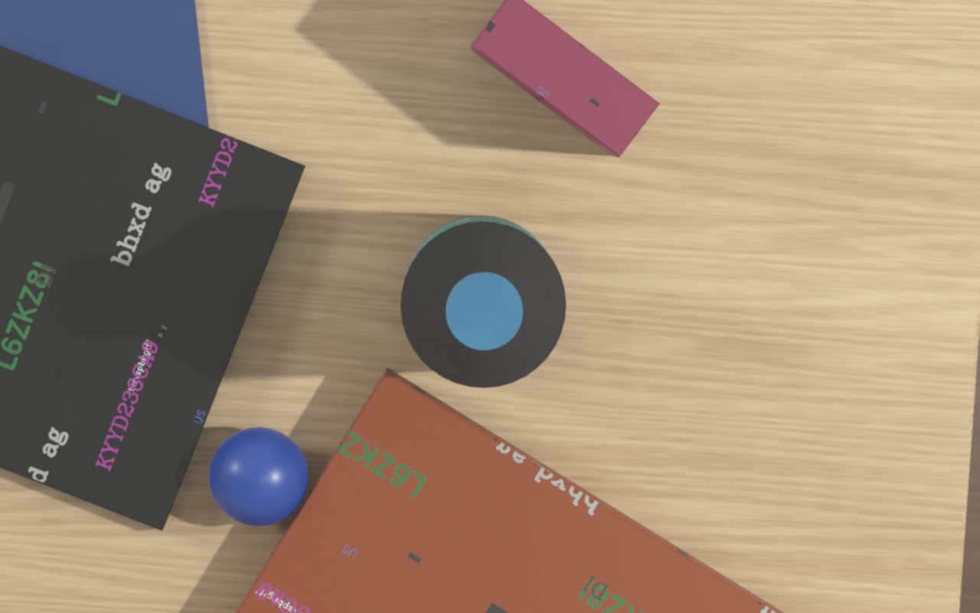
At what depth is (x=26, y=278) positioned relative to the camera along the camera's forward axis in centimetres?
174.3

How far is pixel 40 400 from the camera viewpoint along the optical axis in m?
1.745

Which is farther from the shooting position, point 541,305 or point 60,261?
point 60,261

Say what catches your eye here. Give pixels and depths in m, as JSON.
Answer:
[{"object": "bottle", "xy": [482, 302], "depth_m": 1.570}, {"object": "box", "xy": [564, 76], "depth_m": 1.665}]

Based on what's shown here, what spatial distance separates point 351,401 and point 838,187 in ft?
0.761

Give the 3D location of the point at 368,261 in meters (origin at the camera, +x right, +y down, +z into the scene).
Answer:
(-0.053, -0.020, 1.757)

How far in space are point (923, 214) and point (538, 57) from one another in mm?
203

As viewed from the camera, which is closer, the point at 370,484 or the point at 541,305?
the point at 541,305

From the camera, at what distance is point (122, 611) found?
176.3 cm

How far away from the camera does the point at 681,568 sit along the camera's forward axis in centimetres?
173.4

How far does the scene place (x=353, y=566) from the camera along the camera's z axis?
5.685 feet

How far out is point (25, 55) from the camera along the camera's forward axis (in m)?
1.749

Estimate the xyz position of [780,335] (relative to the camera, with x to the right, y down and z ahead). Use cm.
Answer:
(12.7, 1.3, 176.0)

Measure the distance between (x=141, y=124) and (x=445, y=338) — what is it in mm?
212

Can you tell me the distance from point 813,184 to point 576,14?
4.99 inches

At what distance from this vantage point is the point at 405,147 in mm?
1755

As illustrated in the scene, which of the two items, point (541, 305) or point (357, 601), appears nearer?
point (541, 305)

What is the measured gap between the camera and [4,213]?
174.2 cm
